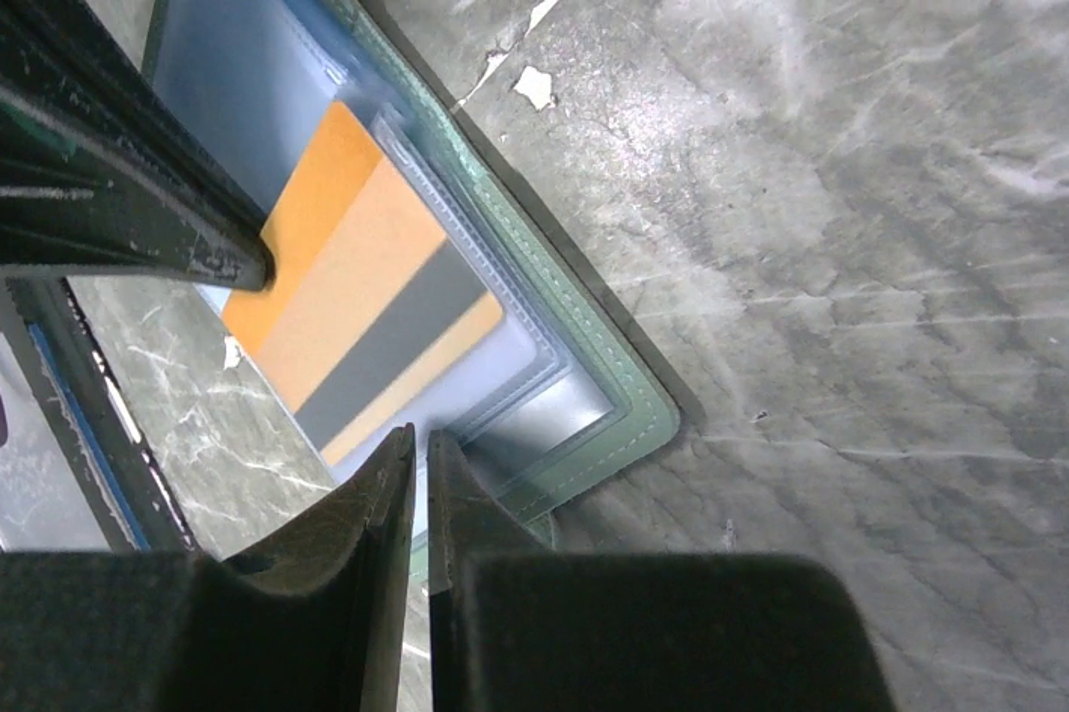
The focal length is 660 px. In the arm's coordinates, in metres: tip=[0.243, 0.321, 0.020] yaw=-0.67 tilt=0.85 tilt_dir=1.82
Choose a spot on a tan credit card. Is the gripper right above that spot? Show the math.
Tan credit card: at (379, 308)
Going straight down, the gripper lands at: (450, 425)
Offset right in the picture ~ -0.013 m
Offset up in the picture ~ 0.029 m
Picture right, in the arm's axes = (cos(yaw), sin(yaw)) = (cos(-0.67), sin(-0.67)) = (0.784, -0.621)
Picture up, in the arm's axes = (-sin(yaw), cos(yaw)) = (0.621, 0.784)
Move = offset right * picture right + offset up * picture up = -0.013 * (0.784, -0.621) + 0.029 * (0.621, 0.784) = (0.008, 0.031) m
New position = tip + move = (0.243, 0.321) + (0.008, 0.031) = (0.251, 0.352) m
Distance to move = sqrt(0.008**2 + 0.031**2) = 0.032 m
Lined up (within 0.02 m)? 0.032 >= 0.02, so no
